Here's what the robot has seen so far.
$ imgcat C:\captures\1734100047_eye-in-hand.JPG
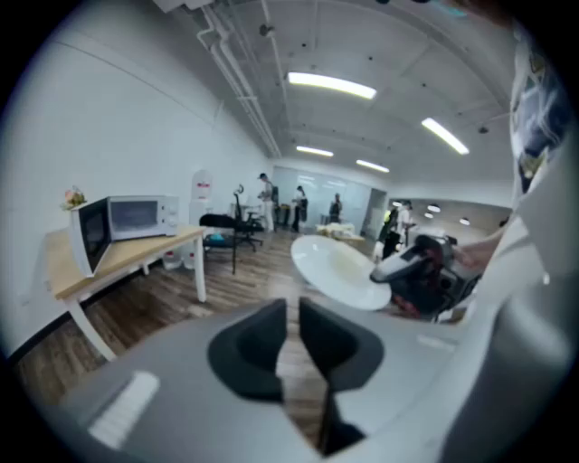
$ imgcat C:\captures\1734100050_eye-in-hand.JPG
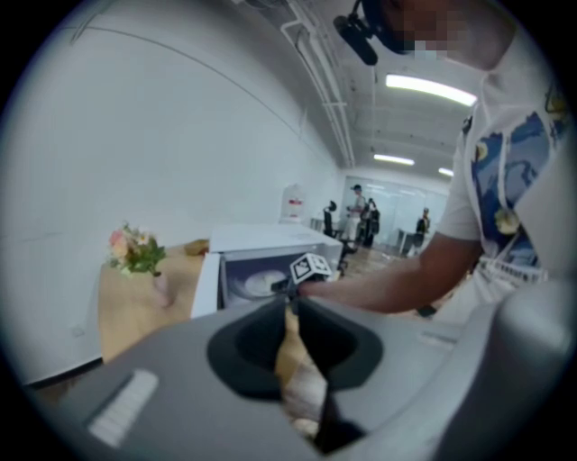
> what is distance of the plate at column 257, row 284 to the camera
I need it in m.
0.50 m
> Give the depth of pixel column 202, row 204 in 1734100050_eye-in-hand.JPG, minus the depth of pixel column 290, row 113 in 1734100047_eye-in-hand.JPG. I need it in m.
-2.42 m
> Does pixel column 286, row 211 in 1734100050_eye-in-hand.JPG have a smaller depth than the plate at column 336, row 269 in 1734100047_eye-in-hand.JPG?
No
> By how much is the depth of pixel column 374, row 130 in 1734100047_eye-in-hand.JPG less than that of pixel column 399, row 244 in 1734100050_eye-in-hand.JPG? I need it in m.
0.71 m
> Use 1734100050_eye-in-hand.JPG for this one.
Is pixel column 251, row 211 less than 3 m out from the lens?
Yes
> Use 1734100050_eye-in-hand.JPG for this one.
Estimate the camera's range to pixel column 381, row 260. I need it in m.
2.88 m
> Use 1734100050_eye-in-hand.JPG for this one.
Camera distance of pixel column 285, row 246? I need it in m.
0.38 m
